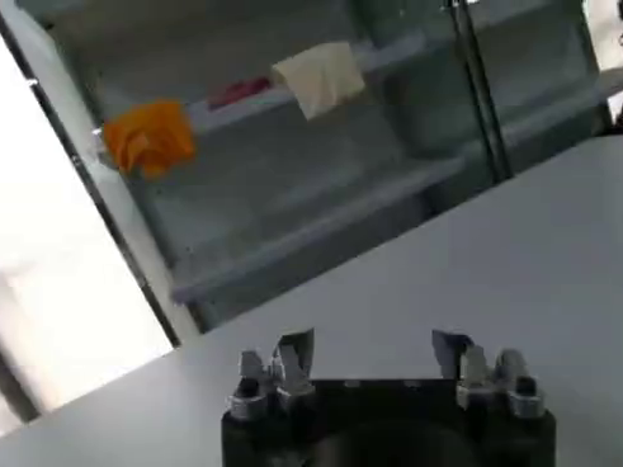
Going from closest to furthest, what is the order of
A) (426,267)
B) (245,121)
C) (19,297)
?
1. (426,267)
2. (245,121)
3. (19,297)

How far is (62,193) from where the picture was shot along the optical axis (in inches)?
59.42

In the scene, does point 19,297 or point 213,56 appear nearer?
point 213,56

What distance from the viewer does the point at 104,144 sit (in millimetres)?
993

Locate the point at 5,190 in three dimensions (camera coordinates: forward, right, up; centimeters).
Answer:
(148.3, -101.2, 14.1)

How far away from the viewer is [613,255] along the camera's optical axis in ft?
1.113

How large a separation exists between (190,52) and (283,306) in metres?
1.111

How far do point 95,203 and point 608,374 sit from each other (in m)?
0.926

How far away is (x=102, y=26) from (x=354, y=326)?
1.184 metres

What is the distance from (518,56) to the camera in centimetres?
163.1

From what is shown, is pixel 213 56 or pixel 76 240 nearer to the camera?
pixel 213 56

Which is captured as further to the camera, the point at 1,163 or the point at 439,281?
the point at 1,163

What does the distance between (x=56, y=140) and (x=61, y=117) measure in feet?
2.266

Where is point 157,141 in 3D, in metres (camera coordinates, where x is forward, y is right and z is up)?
(0.991, -0.347, 0.210)

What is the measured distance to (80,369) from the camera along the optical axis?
1.620 meters

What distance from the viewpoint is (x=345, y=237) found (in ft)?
4.975

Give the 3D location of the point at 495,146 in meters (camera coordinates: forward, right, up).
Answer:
(1.119, 0.511, 0.241)

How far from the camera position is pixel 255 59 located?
1.409 m

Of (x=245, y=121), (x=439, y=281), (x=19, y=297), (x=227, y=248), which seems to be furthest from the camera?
(x=19, y=297)

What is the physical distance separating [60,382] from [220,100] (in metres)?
1.224

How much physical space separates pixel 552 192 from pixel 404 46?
791 millimetres

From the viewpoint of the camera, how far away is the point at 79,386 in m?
1.626

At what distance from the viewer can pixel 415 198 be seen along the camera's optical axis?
155.1 cm
